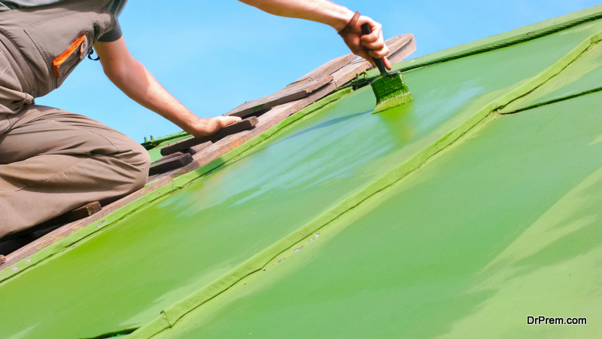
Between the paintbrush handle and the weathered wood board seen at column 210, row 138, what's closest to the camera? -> paintbrush handle
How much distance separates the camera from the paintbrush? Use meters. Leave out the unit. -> 2.27
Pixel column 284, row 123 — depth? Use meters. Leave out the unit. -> 2.66
